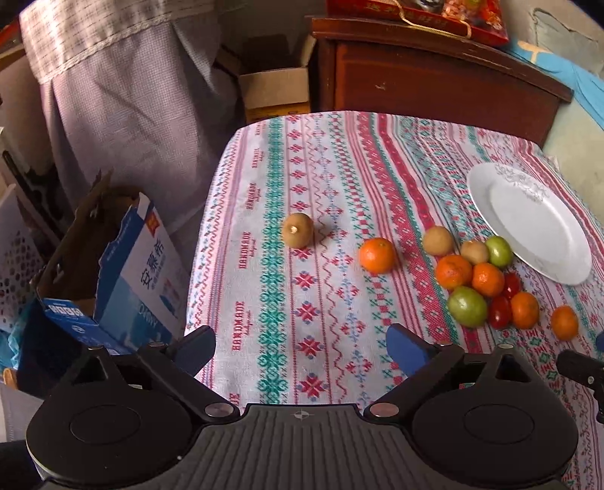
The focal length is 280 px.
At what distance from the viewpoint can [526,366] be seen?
69mm

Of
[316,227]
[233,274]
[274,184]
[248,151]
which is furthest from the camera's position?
[248,151]

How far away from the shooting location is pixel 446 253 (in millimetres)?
225

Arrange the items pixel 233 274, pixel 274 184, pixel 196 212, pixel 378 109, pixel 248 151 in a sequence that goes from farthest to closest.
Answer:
pixel 196 212 > pixel 378 109 > pixel 248 151 > pixel 274 184 > pixel 233 274

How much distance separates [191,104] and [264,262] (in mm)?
327

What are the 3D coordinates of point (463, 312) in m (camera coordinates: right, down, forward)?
(0.120, 0.039, 0.185)

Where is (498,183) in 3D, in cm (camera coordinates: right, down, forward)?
(26.2, -10.4, 30.2)

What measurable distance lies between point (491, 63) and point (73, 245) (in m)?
0.681

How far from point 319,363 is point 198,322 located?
94mm

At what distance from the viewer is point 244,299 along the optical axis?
0.211 m

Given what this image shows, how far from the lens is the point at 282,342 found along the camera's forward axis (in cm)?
18.8

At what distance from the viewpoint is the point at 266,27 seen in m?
0.544

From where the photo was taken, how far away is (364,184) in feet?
0.985

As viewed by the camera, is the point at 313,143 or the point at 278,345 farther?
the point at 313,143

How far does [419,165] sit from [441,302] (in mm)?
195

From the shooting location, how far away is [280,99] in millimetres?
460

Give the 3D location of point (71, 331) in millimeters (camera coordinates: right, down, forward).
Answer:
(-371, 114, 327)

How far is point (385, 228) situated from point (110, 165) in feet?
1.478

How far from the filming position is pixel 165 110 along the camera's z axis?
1.210ft

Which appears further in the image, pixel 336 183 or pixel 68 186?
pixel 68 186

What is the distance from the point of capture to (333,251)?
9.50 inches

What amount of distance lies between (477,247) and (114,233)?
1.713ft

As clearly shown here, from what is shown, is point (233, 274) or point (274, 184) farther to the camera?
point (274, 184)
